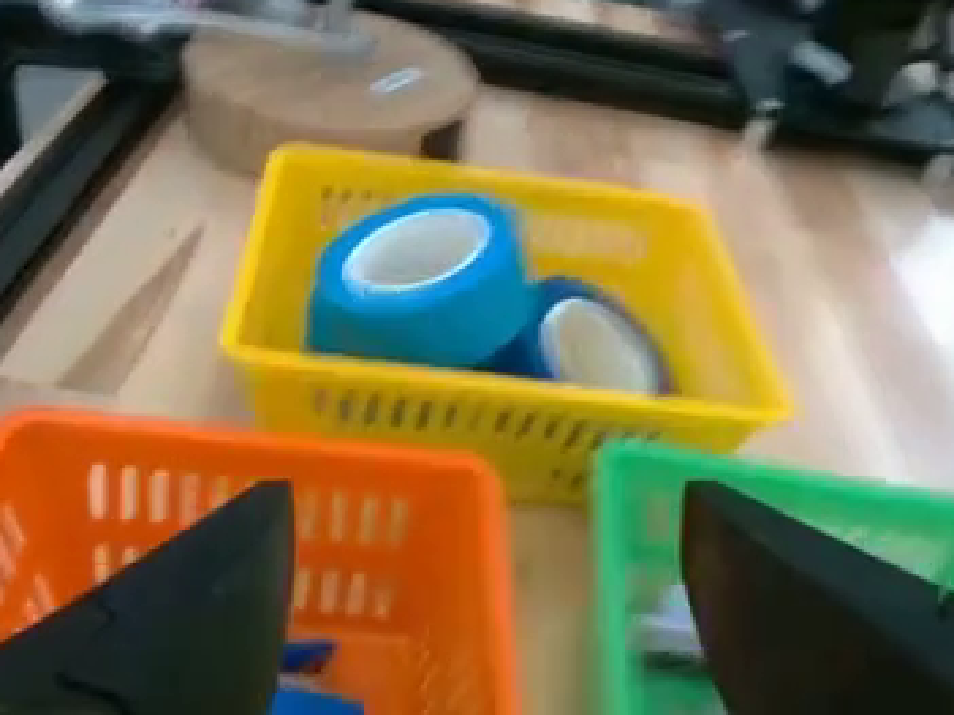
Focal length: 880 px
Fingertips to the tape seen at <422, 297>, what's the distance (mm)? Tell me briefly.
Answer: My estimate: 135 mm.
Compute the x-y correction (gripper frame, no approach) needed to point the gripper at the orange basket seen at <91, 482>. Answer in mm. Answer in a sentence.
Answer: Move 85 mm left and 39 mm down.
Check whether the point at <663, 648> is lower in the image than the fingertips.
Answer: Yes.
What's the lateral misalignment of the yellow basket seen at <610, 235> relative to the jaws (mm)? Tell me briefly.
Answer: Looks like 60 mm right.
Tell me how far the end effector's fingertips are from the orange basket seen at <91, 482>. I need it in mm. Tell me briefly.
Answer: Around 125 mm, I'd say.
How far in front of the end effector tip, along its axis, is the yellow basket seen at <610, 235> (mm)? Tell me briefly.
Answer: Around 217 mm forward.
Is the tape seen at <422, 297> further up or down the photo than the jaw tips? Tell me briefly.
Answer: The tape seen at <422, 297> is further up in the photo.
